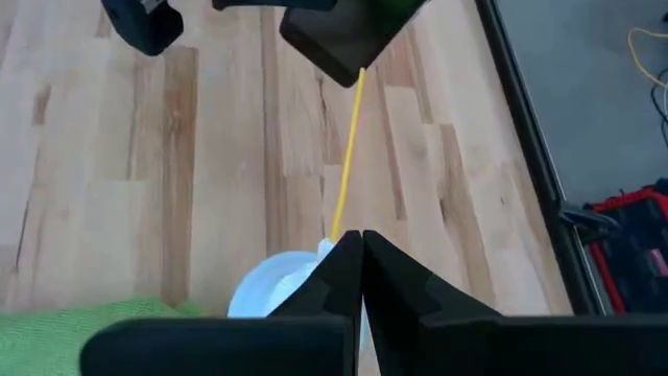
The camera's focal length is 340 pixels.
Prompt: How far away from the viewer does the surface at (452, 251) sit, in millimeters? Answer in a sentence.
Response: Looking through the camera, the surface at (452, 251) is about 366 millimeters away.

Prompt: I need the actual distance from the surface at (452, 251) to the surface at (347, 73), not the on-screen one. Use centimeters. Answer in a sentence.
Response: The Euclidean distance from the surface at (452, 251) to the surface at (347, 73) measures 22.5 centimeters.

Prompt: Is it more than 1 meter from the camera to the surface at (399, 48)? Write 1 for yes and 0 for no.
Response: 0

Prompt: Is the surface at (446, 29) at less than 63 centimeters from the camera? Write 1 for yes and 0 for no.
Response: 1

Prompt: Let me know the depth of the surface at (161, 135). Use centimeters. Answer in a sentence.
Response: The surface at (161, 135) has a depth from the camera of 33.6 centimeters.

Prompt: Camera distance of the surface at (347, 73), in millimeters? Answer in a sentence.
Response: From the lens, the surface at (347, 73) is about 252 millimeters away.

